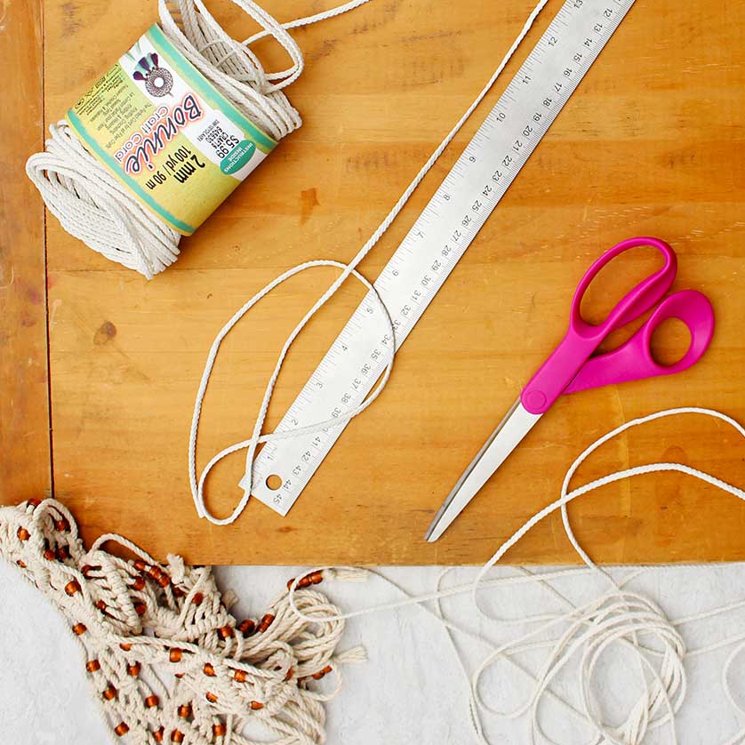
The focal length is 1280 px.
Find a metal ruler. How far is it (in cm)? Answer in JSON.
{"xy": [490, 163], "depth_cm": 71.7}
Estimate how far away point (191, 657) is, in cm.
70.9
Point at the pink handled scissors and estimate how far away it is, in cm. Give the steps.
Location: (590, 364)
Edge pixels: (427, 534), (674, 275)
Span in the image = √((674 - 427)² + (534 - 275)²) = 358 px
True span ≈ 19.7 cm
Distance = focal length · true span / span in the image = 1280 · 19.7 / 358 = 70.4 cm
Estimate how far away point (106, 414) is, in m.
0.719
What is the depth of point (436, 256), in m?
0.715
